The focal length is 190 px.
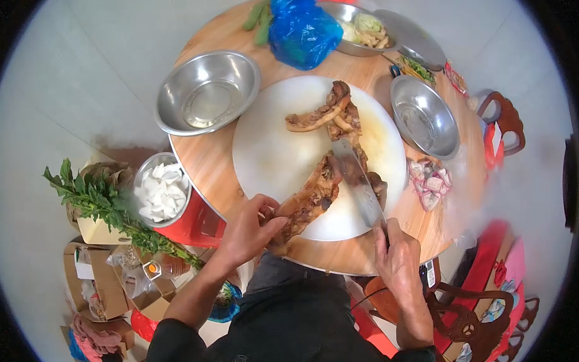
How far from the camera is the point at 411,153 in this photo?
47.6cm

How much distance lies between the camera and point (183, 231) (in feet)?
2.12

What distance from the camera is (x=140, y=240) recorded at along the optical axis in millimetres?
627

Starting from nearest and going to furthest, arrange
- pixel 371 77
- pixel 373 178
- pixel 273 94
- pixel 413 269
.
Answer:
pixel 413 269 < pixel 373 178 < pixel 273 94 < pixel 371 77

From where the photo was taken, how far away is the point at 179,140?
435 mm

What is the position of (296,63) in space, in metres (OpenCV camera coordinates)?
(0.023, -0.348, 0.500)

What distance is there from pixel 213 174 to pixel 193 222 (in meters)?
0.34

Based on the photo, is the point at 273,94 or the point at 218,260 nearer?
the point at 218,260

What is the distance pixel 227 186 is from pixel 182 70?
342mm

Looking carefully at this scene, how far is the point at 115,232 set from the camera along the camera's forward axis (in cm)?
63.2

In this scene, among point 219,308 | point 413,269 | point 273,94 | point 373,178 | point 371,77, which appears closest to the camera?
point 413,269

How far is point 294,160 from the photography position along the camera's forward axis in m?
0.41

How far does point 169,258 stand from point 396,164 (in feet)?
3.46

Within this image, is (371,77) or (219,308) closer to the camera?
(371,77)

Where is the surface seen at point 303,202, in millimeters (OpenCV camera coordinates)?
(27, 40, 369)

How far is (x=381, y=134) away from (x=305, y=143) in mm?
209

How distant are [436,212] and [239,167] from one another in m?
0.55

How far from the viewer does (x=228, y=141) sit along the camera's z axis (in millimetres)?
446

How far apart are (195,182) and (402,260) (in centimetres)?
44.9

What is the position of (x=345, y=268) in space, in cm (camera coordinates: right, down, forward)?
(12.8, 19.4, 39.2)

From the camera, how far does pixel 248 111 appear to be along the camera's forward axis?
431 mm

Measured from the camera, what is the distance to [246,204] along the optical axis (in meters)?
0.32

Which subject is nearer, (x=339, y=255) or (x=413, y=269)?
(x=413, y=269)
